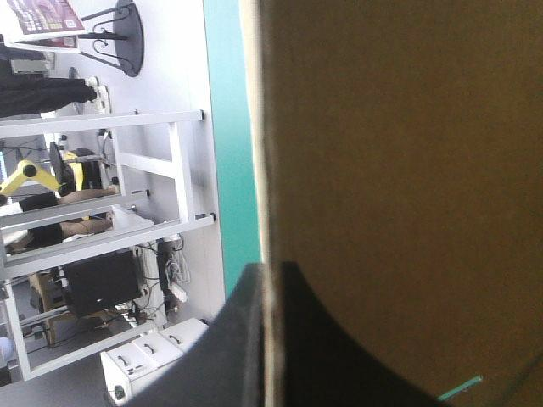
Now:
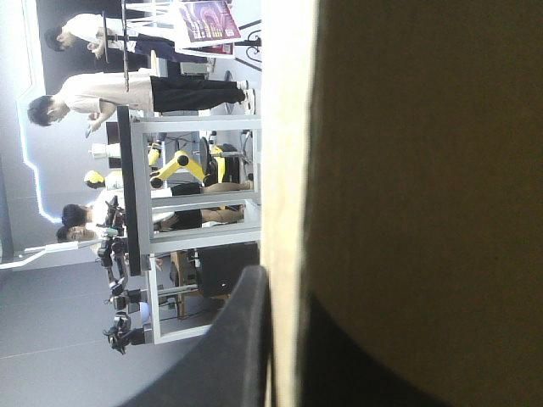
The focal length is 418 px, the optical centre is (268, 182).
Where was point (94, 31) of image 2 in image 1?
out of view
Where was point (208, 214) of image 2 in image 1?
[69, 227]
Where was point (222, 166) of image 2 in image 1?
[79, 172]
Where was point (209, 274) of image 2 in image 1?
[80, 291]
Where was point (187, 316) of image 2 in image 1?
[59, 343]
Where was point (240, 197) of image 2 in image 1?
[106, 204]
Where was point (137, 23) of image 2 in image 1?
out of view
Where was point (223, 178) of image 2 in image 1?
[82, 185]
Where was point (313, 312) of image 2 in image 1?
moved
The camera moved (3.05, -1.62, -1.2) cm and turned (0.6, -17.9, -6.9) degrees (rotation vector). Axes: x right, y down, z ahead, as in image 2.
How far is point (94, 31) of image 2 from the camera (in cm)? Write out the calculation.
Match in image 1: out of view, so can't triangulate
Depth ~ 343.1 cm
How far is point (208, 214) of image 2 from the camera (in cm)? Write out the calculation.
Match in image 1: (69, 227)
Lens distortion: small
Without the rotation = (69, 227) rotated by (-0.6, 17.9, 6.9) degrees = (208, 213)
Parallax in y = 213 - 214 = -1 px, too small to triangulate
Depth ~ 368.9 cm
